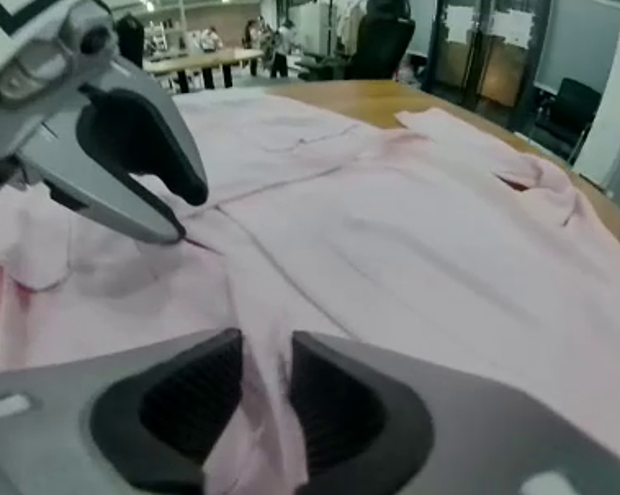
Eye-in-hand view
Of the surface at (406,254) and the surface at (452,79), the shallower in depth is the surface at (406,254).
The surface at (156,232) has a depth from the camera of 12.0 cm.
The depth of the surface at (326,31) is 394.9 cm.
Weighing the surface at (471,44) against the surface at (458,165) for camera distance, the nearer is the surface at (458,165).
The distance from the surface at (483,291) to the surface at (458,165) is 16.5 cm.
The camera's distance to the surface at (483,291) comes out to 15.7 cm.
